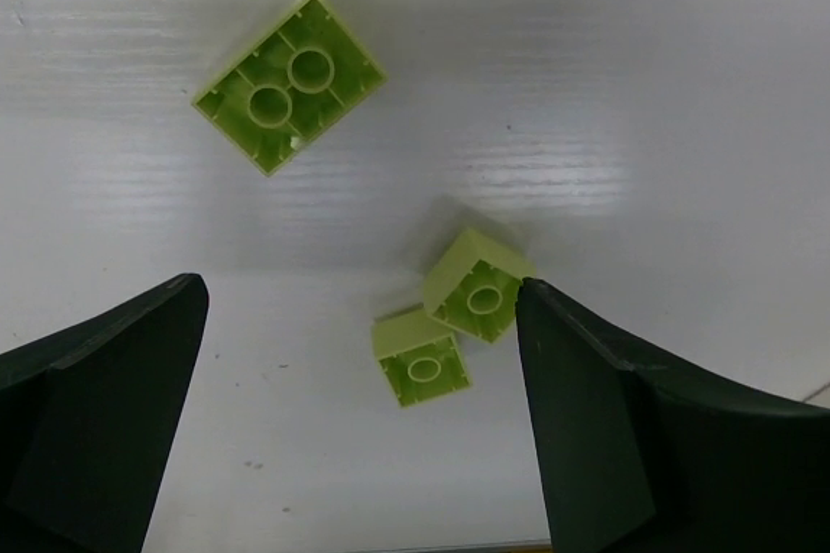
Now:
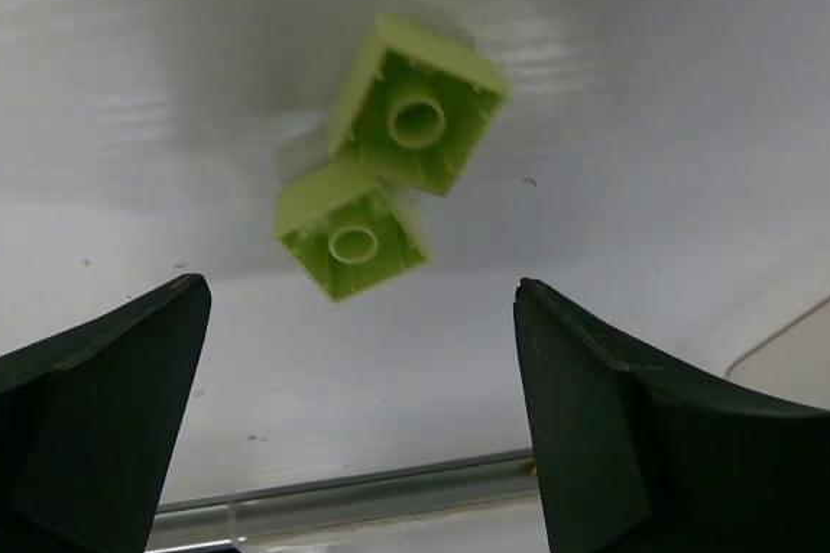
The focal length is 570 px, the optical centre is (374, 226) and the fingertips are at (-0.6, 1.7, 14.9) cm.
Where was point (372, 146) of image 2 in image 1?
[453, 310]
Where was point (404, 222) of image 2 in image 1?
[462, 358]
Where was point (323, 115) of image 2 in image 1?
[415, 278]
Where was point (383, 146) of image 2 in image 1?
[460, 311]
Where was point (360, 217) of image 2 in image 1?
[434, 353]
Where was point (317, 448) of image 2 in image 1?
[340, 524]
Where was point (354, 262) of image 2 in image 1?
[422, 381]
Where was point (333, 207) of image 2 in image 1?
[420, 345]
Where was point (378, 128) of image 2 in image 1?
[460, 300]
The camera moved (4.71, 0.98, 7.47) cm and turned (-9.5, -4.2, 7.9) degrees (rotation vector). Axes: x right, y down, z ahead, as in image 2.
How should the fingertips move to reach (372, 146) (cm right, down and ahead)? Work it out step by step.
Same point in image 1: (453, 310)
Lens distortion: small
With the camera's turn undone = (453, 310) rotated by (9.5, 4.2, -7.9) degrees = (500, 201)
Shift in x = 500 - 372 = 128 px
Pixels from centre = 500 - 374 = 126 px
Depth = (focal length × move right - pixels from centre × move ahead) / shift = (570 × 4.71 - 126 × 7.47) / 128 = (2684.7 - 941.22) / 128 = 1743.48 / 128 = 13.6 cm
Right of the camera = (x - centre x) × depth / focal length = (372 - 374) × 13.6 / 570 = 0.0 cm
Down from the camera = (y - centre y) × depth / focal length = (146 - 226) × 13.6 / 570 = -1.9 cm
From the fingertips = (right, down, depth) - fingertips = (0.0, -1.9, 13.6) - (-0.6, 1.7, 14.9) = (0.6, -3.6, -1.3) cm
Between the fingers? no
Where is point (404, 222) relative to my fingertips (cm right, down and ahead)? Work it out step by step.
Same point in image 1: (462, 358)
Lens distortion: small
With the camera's turn undone = (462, 358) rotated by (9.5, 4.2, -7.9) degrees = (514, 247)
Shift in x = 514 - 404 = 110 px
Pixels from centre = 514 - 374 = 140 px
Depth = (focal length × move right - pixels from centre × move ahead) / shift = (570 × 4.71 - 140 × 7.47) / 110 = (2684.7 - 1045.8) / 110 = 1638.9 / 110 = 14.9 cm
Right of the camera = (x - centre x) × depth / focal length = (404 - 374) × 14.9 / 570 = 0.8 cm
Down from the camera = (y - centre y) × depth / focal length = (222 - 226) × 14.9 / 570 = -0.1 cm
From the fingertips = (right, down, depth) - fingertips = (0.8, -0.1, 14.9) - (-0.6, 1.7, 14.9) = (1.4, -1.8, 0.0) cm
Between the fingers? maybe
